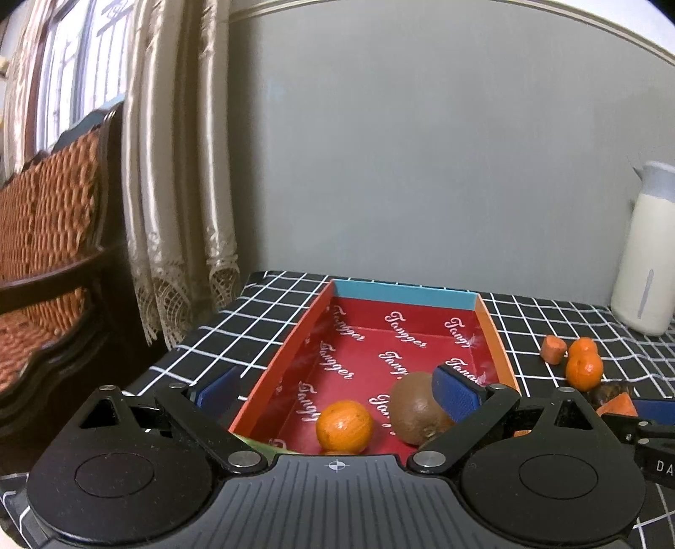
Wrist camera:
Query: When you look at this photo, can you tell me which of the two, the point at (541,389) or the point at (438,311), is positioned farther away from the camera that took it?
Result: the point at (438,311)
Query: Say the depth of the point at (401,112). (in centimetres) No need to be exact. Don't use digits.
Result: forty-five centimetres
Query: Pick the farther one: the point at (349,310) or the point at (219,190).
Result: the point at (219,190)
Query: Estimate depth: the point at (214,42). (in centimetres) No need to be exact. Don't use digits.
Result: forty-one centimetres
